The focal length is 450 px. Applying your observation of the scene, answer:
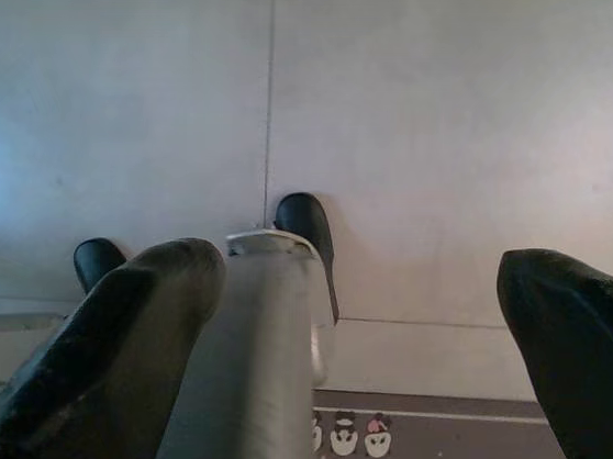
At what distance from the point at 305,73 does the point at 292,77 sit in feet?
0.06

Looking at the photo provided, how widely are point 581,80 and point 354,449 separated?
1.909 ft

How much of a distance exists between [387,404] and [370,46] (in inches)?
19.18

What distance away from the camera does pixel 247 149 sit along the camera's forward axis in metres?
0.58

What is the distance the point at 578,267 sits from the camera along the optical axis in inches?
3.16

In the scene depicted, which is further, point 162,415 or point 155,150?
point 155,150

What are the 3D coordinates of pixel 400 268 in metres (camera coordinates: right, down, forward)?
(0.126, 0.052, 0.594)

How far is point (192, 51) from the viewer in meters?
0.56

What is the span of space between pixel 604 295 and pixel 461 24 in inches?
21.15

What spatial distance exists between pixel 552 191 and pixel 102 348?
1.965 feet

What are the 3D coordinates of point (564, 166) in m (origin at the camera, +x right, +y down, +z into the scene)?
(0.320, -0.079, 0.545)

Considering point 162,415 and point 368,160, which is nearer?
point 162,415

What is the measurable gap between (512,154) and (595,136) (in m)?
0.10

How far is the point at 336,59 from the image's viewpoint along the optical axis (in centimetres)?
54.5

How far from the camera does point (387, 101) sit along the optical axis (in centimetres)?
54.9

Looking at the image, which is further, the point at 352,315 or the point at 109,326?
the point at 352,315

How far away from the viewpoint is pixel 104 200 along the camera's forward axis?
614 millimetres

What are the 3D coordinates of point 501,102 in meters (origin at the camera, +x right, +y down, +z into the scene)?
(0.237, -0.155, 0.536)

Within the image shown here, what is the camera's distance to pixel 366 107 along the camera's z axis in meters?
0.55

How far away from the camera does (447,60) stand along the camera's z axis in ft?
1.75

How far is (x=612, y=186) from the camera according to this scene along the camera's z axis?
1.788 ft
